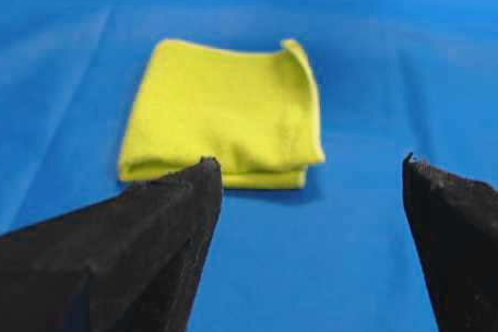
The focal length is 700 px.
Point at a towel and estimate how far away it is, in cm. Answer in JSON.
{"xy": [240, 109], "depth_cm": 54.1}
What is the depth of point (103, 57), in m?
0.61
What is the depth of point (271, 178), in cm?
49.1
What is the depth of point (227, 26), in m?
0.66
